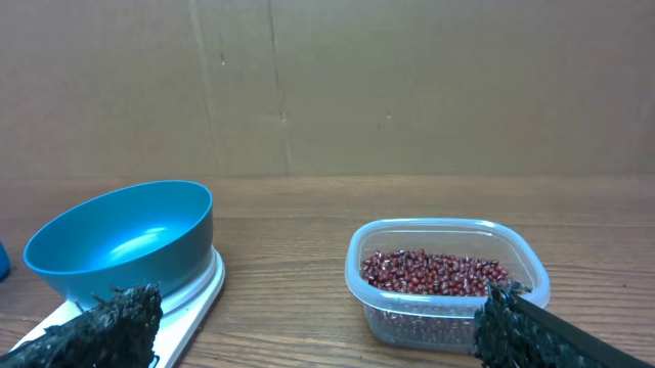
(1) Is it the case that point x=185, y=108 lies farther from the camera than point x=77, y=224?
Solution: Yes
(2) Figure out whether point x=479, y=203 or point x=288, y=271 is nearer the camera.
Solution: Point x=288, y=271
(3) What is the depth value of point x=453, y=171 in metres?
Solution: Approximately 0.616m
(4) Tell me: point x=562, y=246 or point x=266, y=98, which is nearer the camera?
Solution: Point x=562, y=246
